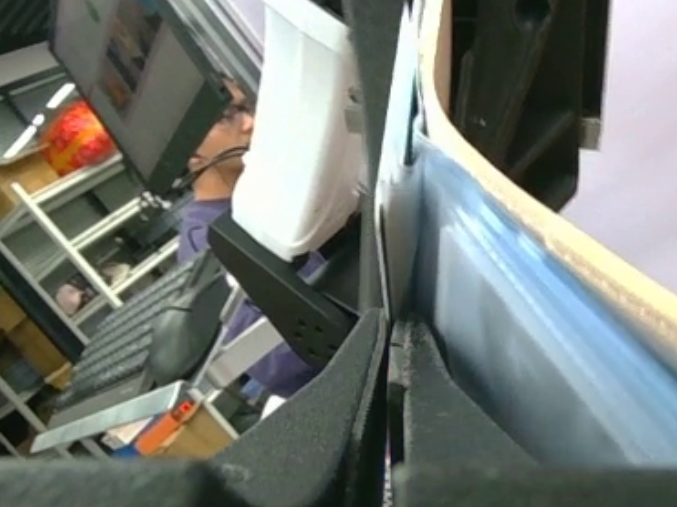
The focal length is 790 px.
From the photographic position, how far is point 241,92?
2.471ft

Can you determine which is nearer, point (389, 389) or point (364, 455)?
point (364, 455)

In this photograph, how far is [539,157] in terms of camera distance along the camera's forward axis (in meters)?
0.208

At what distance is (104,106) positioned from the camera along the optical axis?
83.7 cm

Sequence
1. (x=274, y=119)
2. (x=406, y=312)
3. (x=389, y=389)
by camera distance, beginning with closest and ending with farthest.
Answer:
(x=389, y=389) → (x=406, y=312) → (x=274, y=119)

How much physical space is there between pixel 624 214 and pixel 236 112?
1.208 ft

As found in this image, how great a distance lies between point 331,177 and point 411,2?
0.765 ft

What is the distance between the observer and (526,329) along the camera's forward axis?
9.9 cm

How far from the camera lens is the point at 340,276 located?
1.564 ft

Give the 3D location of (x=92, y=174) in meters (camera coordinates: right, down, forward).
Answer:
(-1.337, -0.440, 4.481)

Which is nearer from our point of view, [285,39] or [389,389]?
[389,389]

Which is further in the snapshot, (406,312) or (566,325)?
(406,312)

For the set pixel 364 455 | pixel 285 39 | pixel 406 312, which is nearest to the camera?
pixel 364 455

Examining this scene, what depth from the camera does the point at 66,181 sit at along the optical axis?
4.403 metres

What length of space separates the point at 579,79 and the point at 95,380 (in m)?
0.676

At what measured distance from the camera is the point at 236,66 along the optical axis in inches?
29.36

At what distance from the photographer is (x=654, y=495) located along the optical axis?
3.2 cm

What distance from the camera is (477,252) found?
11.1 centimetres

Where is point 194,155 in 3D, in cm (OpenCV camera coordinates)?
(-13.5, -9.4, 76.8)

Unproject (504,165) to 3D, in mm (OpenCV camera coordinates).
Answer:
(43, -23, 197)

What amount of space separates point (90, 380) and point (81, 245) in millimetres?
3772

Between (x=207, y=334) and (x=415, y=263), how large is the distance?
46.5 centimetres

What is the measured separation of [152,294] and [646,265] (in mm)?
464
